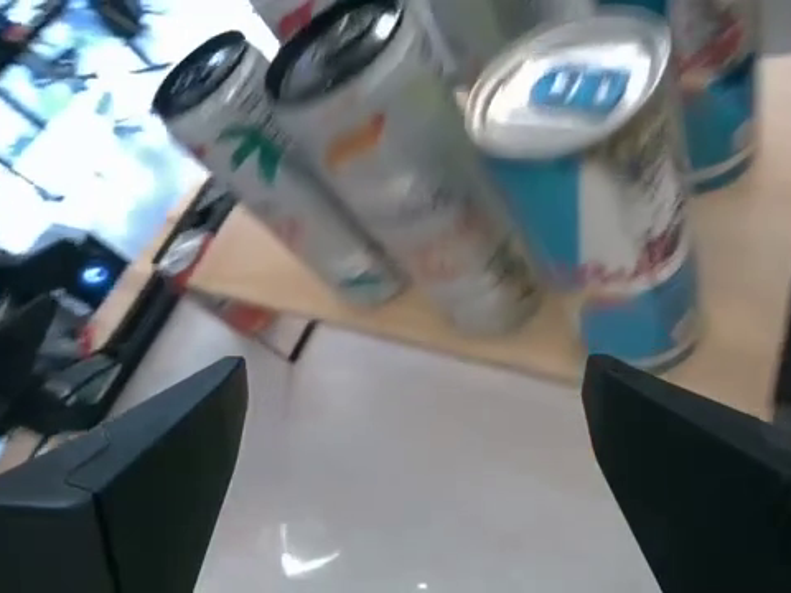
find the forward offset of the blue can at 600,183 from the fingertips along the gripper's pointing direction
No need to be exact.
Approx. 2 in.
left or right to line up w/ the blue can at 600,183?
Right, that's it.
